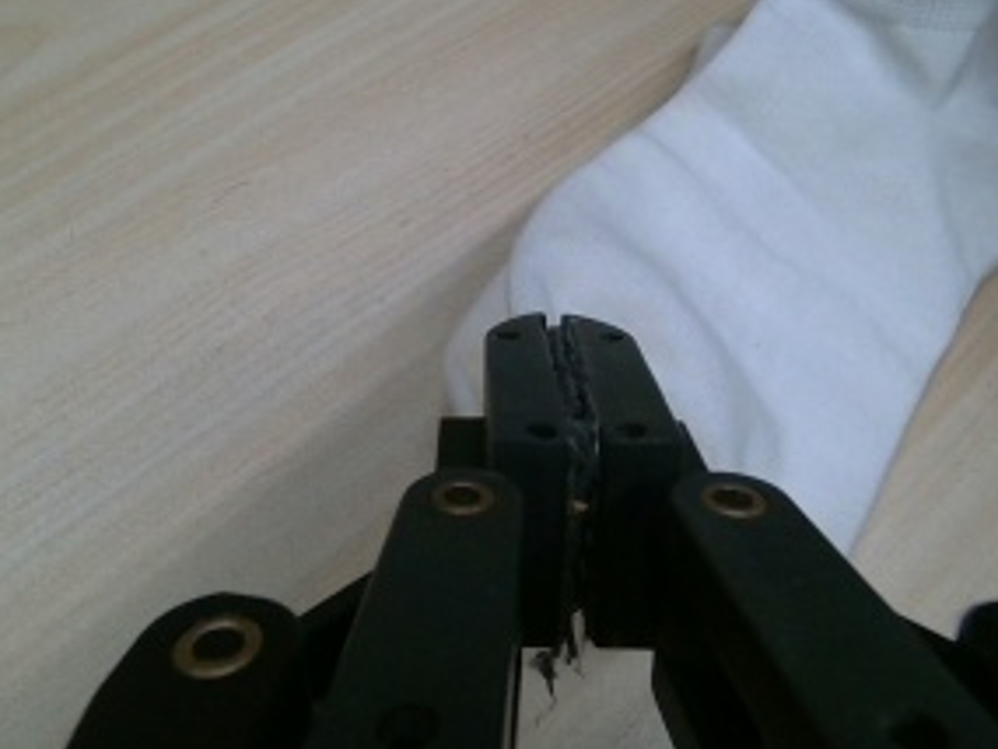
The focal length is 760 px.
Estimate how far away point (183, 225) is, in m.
0.154
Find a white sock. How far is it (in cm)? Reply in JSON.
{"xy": [782, 232], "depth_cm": 16.5}
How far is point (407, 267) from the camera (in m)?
0.159
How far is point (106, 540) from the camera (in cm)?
12.7
